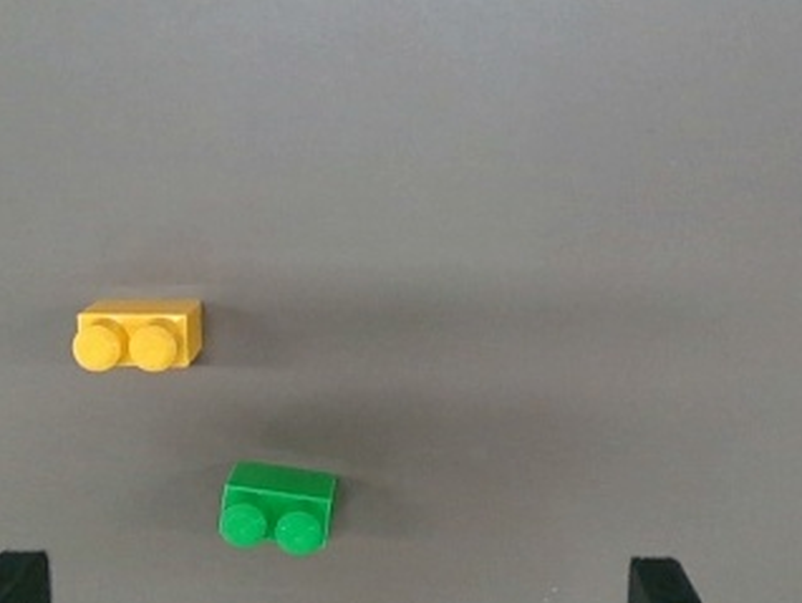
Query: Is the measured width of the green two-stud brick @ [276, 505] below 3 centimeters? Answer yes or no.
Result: no
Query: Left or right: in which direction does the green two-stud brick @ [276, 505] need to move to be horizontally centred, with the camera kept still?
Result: right
